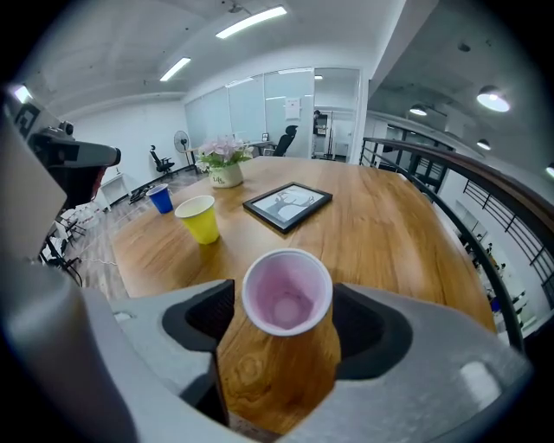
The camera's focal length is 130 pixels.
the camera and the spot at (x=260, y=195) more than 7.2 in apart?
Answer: yes
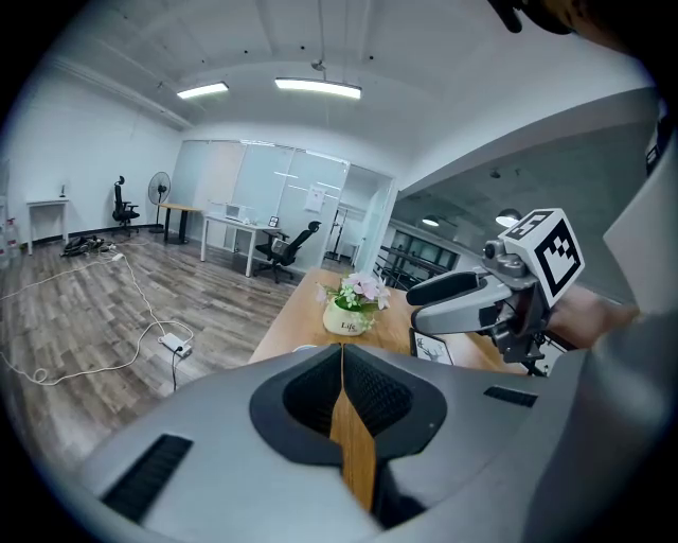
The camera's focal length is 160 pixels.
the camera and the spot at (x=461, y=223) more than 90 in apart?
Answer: yes
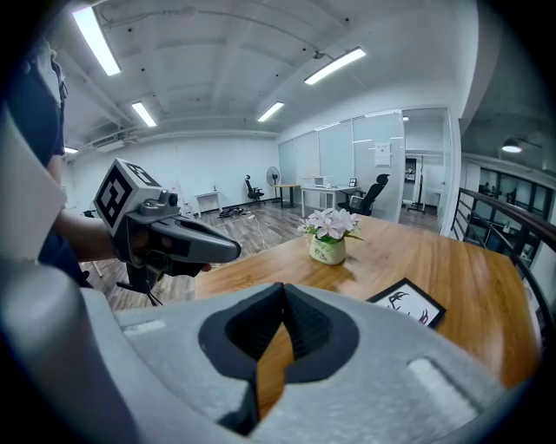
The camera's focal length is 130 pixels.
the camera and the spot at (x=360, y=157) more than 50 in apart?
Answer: yes
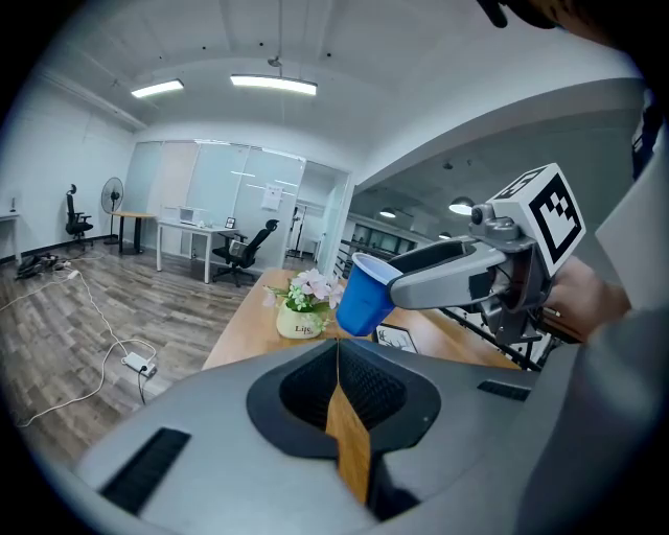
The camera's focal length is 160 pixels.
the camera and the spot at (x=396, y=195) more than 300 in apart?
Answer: no
